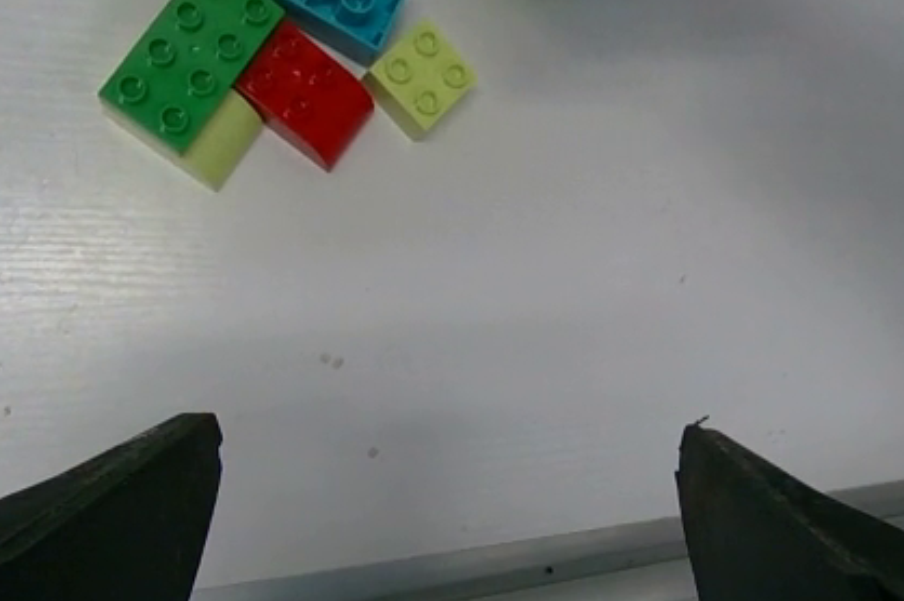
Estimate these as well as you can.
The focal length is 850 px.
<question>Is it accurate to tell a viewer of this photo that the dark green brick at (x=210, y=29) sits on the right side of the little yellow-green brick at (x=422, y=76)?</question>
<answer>no</answer>
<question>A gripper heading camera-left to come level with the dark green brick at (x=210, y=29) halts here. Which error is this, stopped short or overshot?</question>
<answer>stopped short</answer>
